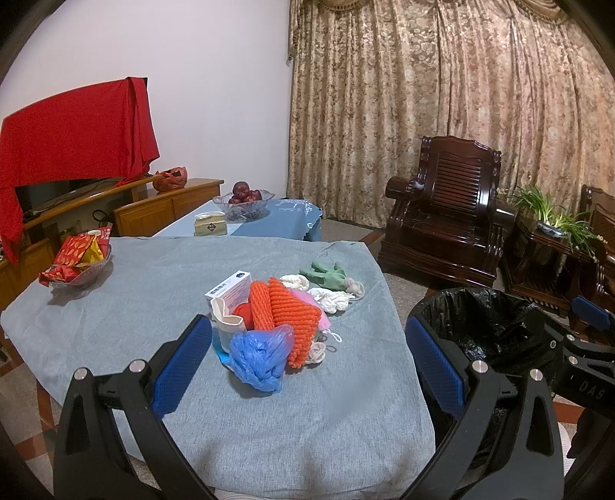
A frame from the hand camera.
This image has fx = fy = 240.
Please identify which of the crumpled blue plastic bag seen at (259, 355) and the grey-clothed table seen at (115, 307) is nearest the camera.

It's the crumpled blue plastic bag.

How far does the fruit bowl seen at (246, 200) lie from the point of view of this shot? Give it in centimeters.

The fruit bowl seen at (246, 200) sits about 92.6 centimeters away.

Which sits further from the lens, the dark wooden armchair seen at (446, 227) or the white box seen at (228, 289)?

My answer is the dark wooden armchair.

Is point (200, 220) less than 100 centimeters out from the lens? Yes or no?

yes

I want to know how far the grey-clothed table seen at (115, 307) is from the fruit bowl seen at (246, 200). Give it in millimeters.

They're about 657 millimeters apart.

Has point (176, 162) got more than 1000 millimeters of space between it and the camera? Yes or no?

yes

